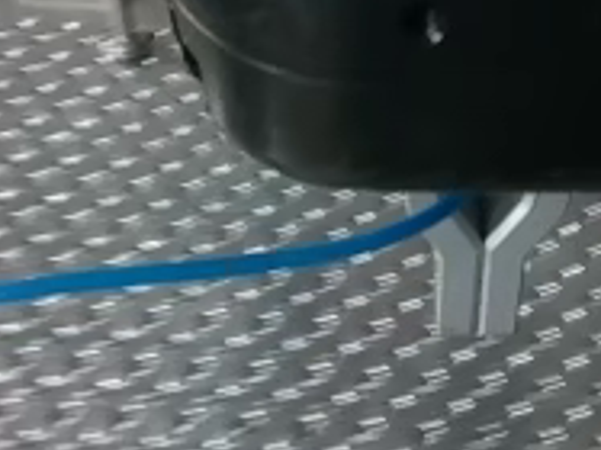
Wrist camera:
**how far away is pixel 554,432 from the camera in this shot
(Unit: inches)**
Roughly 12.5 inches.

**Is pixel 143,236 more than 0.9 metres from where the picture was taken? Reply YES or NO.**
NO

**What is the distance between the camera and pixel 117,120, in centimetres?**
Roughly 41.7 centimetres.

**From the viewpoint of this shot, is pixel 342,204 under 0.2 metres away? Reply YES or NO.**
NO

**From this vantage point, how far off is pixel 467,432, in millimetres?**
319 millimetres, roughly.

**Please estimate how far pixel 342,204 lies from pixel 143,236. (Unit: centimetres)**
My estimate is 7.7 centimetres.

